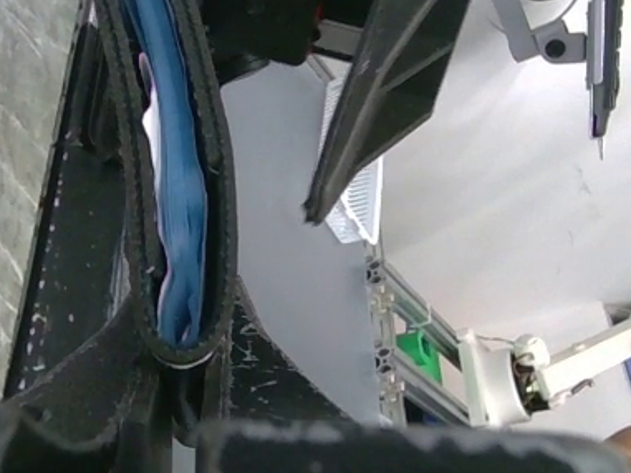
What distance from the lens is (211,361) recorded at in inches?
3.64

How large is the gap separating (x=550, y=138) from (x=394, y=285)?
74.5cm

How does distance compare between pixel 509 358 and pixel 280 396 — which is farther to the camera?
pixel 509 358

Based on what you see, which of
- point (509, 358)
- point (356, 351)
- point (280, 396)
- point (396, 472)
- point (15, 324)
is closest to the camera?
point (396, 472)

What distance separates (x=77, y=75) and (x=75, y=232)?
130 millimetres

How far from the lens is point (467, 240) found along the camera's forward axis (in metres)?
1.956

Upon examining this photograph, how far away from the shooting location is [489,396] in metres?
1.089

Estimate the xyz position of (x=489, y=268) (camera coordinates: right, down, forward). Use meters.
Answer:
(0.489, 0.090, 2.129)

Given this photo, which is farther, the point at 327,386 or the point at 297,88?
the point at 297,88

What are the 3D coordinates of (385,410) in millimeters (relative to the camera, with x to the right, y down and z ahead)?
(78, 203, 860)

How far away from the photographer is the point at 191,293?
0.316 feet

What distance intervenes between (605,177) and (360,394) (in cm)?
112.6

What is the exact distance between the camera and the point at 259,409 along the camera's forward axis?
0.078 meters

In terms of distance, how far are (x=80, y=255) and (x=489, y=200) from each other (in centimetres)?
142.0

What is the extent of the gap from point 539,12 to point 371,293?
0.405 m

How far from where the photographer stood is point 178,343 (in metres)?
0.097

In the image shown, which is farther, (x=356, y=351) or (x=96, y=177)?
(x=356, y=351)

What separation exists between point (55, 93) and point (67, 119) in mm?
21

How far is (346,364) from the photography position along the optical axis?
80.6cm

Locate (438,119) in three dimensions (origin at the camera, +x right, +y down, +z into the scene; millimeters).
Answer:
(239, -234, 1452)

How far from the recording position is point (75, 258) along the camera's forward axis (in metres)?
0.461

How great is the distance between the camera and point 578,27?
0.902m

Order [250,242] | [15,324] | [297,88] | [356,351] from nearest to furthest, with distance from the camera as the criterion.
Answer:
[15,324] < [250,242] < [356,351] < [297,88]
